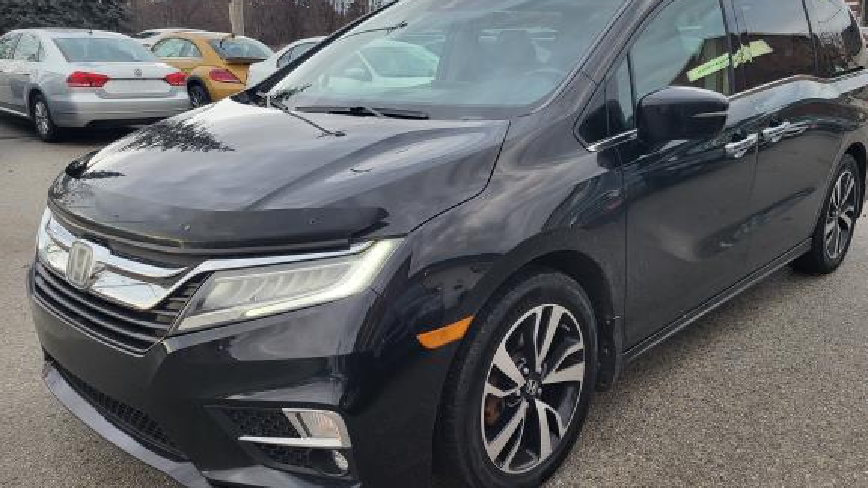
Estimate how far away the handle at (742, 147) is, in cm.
301.4
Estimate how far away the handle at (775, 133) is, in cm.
326.4
